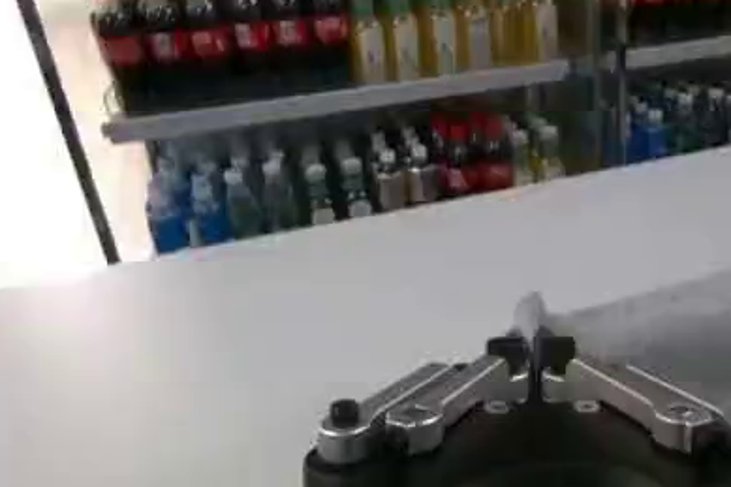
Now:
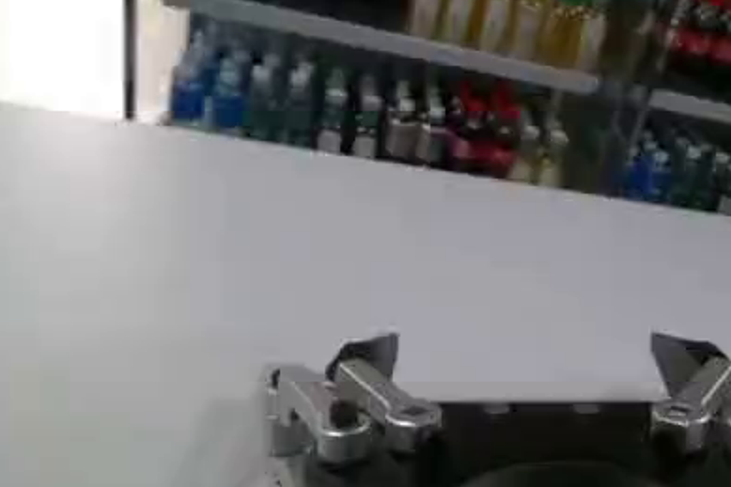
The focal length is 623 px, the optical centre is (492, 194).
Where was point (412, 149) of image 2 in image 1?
[408, 196]
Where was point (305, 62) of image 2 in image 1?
[273, 151]
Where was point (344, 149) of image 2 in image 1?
[343, 221]
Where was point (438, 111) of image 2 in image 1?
[421, 150]
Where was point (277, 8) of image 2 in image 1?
[225, 106]
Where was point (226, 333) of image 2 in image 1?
[255, 483]
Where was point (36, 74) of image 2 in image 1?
[22, 257]
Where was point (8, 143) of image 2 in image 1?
out of view
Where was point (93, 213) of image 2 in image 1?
[66, 392]
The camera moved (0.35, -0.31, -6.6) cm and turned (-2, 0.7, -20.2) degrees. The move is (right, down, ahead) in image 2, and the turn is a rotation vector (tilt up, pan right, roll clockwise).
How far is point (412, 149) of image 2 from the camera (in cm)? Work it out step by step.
In image 1: (408, 196)
Lens distortion: small
Without the rotation = (408, 196) rotated by (2, -0.7, 20.2) degrees = (409, 144)
Parallax in y = 144 - 149 = -5 px, too small to triangulate
Depth by eye ≈ 137.2 cm
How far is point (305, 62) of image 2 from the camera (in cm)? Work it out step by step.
In image 1: (273, 151)
Lens distortion: small
Without the rotation = (273, 151) rotated by (2, -0.7, 20.2) degrees = (296, 54)
Parallax in x = 296 - 305 = -9 px, too small to triangulate
Depth by eye ≈ 133.7 cm
